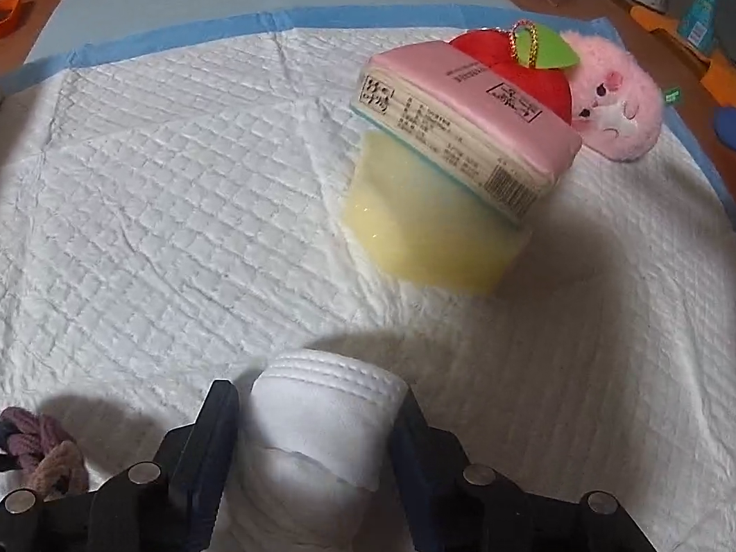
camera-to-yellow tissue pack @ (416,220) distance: 12.6 centimetres.
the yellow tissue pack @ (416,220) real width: 3.8 centimetres.
